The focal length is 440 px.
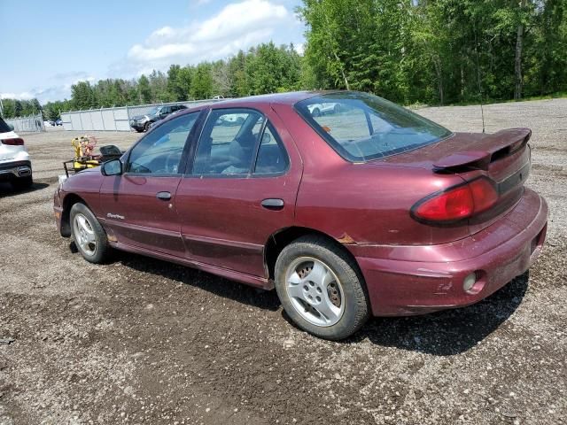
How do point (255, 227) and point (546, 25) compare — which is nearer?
point (255, 227)

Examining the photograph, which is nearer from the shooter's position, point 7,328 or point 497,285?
point 497,285

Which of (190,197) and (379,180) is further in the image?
(190,197)

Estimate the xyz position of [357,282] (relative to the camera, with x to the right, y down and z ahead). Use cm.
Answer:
(45, 43, 265)

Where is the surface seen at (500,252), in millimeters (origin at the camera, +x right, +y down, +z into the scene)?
(1228, 228, 2467)

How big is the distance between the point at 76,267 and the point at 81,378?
2245 millimetres

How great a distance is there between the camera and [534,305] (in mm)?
3059

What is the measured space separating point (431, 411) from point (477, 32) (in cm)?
4073

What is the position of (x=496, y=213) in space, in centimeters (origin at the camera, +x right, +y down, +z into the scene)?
(128, 1, 262)

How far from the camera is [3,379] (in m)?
2.90

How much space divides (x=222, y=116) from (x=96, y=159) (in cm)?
625

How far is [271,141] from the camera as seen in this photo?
3.04 metres

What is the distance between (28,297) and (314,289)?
295 cm

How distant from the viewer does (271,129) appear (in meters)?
3.05

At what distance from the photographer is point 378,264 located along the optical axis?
2494 millimetres

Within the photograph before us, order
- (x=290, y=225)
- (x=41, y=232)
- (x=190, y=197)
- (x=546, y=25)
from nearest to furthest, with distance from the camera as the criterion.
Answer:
(x=290, y=225) < (x=190, y=197) < (x=41, y=232) < (x=546, y=25)

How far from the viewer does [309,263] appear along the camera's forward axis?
2.88 metres

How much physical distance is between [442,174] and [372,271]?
67 centimetres

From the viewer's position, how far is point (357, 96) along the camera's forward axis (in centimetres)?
361

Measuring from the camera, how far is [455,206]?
2332 millimetres

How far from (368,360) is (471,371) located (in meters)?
0.58

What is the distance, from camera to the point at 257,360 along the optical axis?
2.81 metres

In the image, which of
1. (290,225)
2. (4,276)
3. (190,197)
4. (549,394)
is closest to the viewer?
(549,394)
